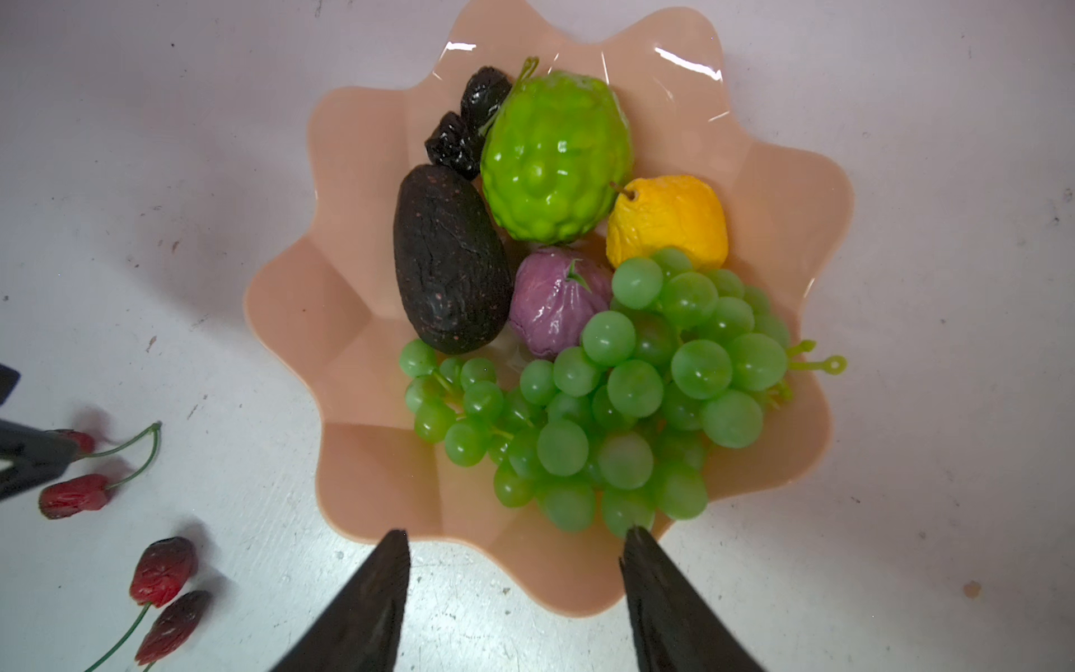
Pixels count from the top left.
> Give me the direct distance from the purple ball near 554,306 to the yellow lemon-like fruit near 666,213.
Around 2.2 inches.
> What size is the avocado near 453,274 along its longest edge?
Around 3.4 inches.
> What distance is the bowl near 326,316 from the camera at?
Around 7.3 inches.
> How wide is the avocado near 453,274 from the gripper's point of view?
Around 2.0 inches.
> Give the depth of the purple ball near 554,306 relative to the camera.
Around 6.5 inches.
